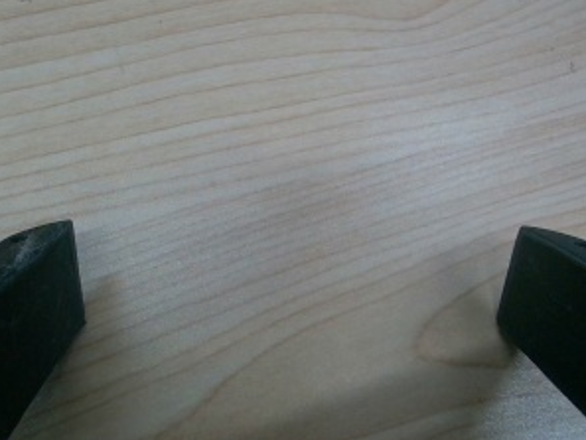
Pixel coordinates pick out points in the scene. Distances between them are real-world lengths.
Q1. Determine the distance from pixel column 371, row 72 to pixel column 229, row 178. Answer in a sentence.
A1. From pixel column 371, row 72 to pixel column 229, row 178 it is 5.6 cm.

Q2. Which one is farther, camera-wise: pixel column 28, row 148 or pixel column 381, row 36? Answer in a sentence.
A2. Comparing pixel column 381, row 36 and pixel column 28, row 148, the more distant object is pixel column 381, row 36.

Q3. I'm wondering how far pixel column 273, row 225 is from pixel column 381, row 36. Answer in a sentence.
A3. The distance of pixel column 381, row 36 from pixel column 273, row 225 is about 7.4 cm.

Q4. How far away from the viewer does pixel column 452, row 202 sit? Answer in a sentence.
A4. Along the camera's viewing axis, pixel column 452, row 202 is 11.5 cm out.

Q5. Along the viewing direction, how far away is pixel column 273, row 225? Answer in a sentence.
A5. From the lens, pixel column 273, row 225 is about 10.8 cm away.

